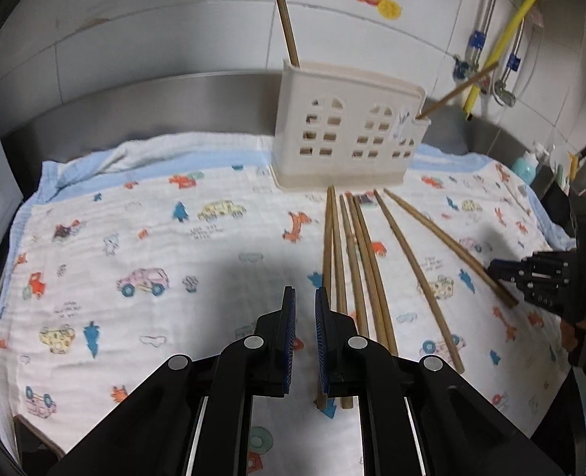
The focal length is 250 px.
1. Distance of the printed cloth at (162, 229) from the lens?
about 0.224 m
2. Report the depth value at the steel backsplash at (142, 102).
about 0.246 m
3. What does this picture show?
Several thin wooden sticks lie on a patterned cloth near a cream slotted container, with black gripper parts in the foreground.
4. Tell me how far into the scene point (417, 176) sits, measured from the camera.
about 0.365 m
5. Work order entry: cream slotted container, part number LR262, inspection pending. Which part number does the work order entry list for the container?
LR262
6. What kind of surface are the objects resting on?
They are on a surface covered by a white cloth printed with colourful little pictures.
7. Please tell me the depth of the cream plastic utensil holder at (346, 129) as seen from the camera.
about 0.238 m
